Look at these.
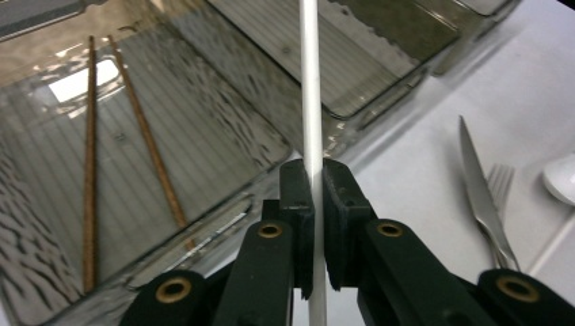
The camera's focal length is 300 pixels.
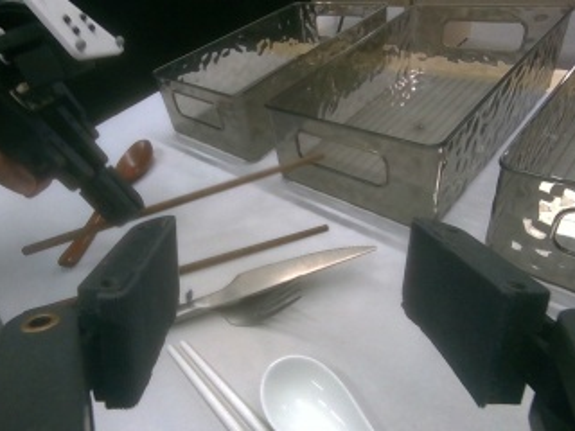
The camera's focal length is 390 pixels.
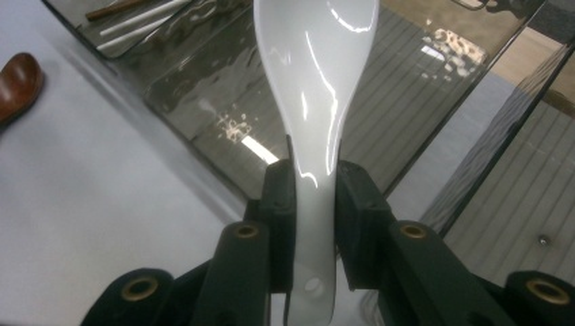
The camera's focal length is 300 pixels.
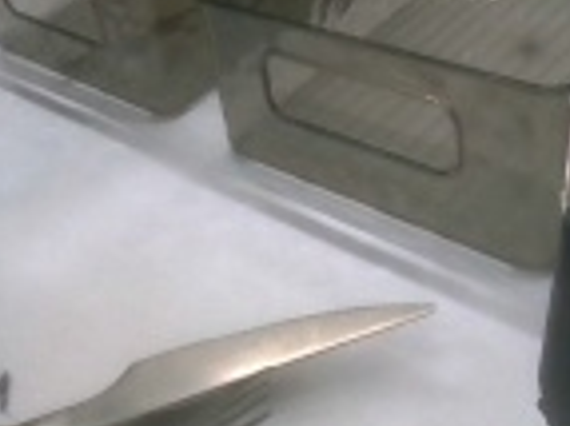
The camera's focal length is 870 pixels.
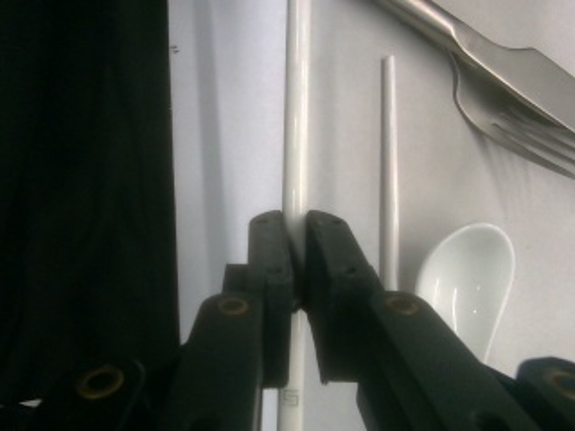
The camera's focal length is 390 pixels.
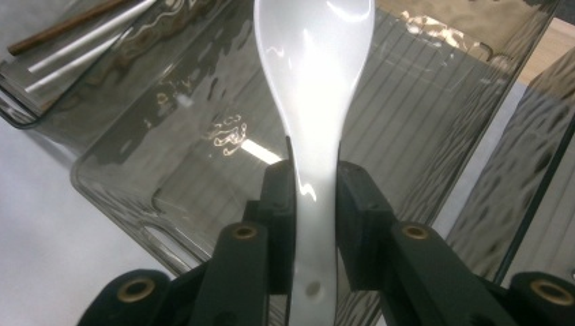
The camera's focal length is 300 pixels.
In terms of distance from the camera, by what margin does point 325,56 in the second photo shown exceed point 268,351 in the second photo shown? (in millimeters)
181
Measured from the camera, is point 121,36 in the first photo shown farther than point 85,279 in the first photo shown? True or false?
true
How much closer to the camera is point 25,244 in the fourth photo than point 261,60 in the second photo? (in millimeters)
202
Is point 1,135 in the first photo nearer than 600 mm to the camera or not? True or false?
true
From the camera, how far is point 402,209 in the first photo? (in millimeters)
249
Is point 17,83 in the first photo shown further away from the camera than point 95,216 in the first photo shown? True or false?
true
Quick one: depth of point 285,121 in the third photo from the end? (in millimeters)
342
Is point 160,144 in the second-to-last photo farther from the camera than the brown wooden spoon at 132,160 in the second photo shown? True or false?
false
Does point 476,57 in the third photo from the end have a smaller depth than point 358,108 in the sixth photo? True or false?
false
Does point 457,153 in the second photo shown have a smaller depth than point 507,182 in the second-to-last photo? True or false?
false
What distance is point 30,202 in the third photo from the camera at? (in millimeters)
242
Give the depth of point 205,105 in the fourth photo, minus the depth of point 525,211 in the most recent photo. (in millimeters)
284
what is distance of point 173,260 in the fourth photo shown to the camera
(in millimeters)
334
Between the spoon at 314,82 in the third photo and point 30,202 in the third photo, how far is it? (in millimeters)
280
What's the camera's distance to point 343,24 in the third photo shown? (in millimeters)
79
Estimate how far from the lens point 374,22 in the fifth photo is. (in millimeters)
162
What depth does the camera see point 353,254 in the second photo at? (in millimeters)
262
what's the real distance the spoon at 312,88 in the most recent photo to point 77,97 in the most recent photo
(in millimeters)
149
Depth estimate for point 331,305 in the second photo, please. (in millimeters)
262
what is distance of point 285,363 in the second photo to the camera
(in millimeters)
212
